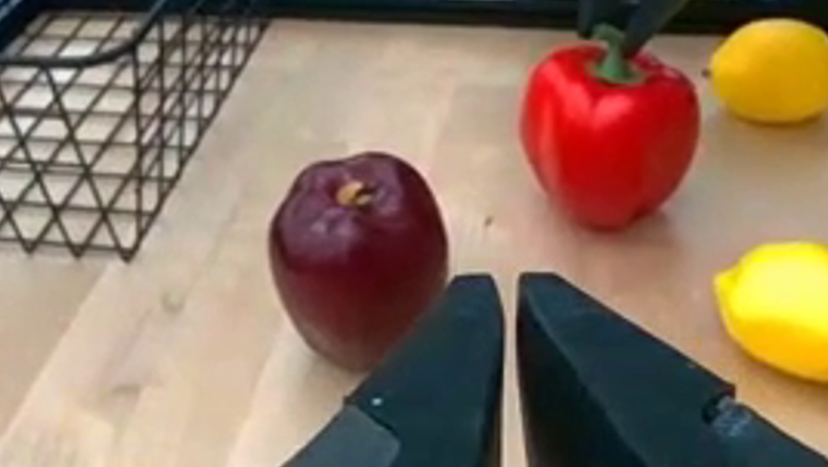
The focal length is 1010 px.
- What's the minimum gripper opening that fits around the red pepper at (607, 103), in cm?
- approximately 7.9 centimetres
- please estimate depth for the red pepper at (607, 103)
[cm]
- approximately 43.3 centimetres
